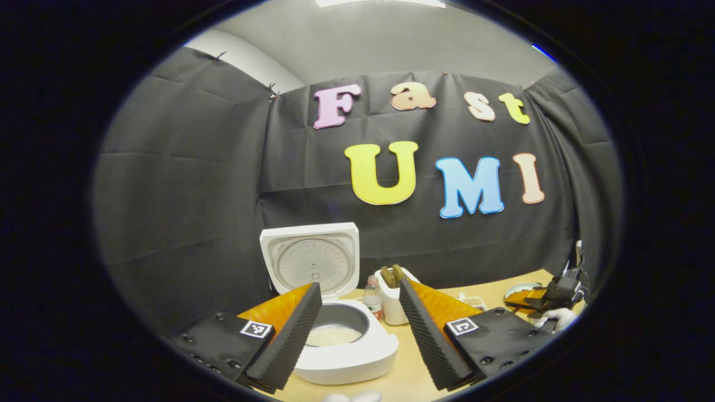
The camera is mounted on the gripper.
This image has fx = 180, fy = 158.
(1) Please report the distance between the lens and the open rice cooker near [335, 329]. Tell me briefly.
Solution: The open rice cooker near [335, 329] sits about 17.0 inches away.
(2) Does the surface at [292, 176] lie farther from the camera than the surface at [233, 230]?
Solution: Yes.
(3) Depth to the surface at [280, 287], please. Tell me briefly.
Solution: Looks like 17.3 inches.
(4) How far back from the lens is the surface at [267, 232]? Tell me briefly.
Solution: Its depth is about 16.0 inches.
(5) I'd like to know the distance between the open rice cooker near [335, 329] and the surface at [267, 232]. Tell me briefly.
Solution: Close to 16.1 inches.
(6) quick check: the surface at [435, 148] or the surface at [309, 175] closer to cam? Tell me briefly.
Solution: The surface at [435, 148], I think.
(7) Estimate the camera's range to the surface at [413, 219]. Tell me briefly.
Solution: Around 32.4 inches.
